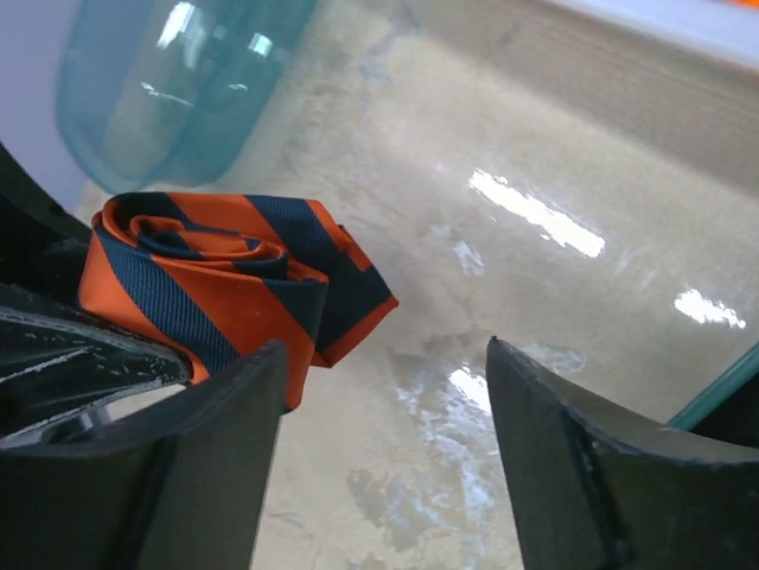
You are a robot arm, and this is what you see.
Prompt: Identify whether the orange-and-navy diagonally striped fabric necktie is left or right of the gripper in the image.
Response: left

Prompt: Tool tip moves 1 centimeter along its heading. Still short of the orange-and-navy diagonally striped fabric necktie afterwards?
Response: yep

